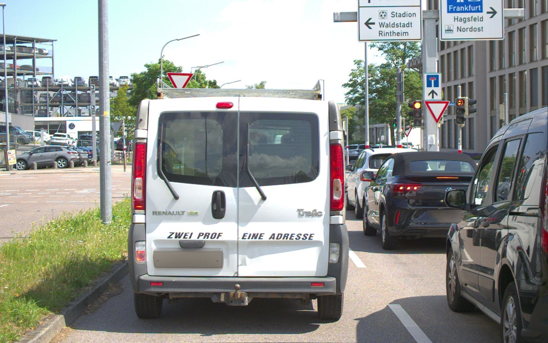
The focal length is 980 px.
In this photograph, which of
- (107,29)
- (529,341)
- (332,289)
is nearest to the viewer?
(529,341)

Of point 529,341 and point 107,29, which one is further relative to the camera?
point 107,29

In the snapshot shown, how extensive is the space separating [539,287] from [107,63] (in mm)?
11253

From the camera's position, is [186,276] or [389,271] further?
[389,271]

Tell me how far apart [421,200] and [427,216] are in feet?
0.84

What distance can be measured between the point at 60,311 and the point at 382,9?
24.5 meters

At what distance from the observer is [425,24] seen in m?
31.5

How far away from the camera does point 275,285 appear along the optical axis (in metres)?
7.92

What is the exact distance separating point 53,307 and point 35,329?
901mm

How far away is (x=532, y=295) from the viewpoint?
6.01 meters

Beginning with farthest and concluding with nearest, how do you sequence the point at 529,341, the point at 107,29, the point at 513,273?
the point at 107,29 → the point at 513,273 → the point at 529,341

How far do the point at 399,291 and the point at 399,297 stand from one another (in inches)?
20.8

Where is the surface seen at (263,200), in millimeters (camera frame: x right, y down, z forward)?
(-73, 264, 8105)

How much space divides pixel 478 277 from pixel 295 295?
4.90ft

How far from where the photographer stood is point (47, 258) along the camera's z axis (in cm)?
1143

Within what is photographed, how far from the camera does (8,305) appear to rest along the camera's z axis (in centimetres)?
799

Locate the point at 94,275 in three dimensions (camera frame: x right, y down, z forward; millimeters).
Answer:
(-1896, 1144, 10456)

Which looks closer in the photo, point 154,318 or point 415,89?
point 154,318

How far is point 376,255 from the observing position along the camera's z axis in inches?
561

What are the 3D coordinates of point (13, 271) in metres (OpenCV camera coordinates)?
(-2.76, 1.10, 10.42)

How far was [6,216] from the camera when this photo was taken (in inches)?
887

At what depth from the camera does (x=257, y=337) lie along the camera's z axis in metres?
7.98

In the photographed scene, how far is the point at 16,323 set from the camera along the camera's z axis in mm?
7627
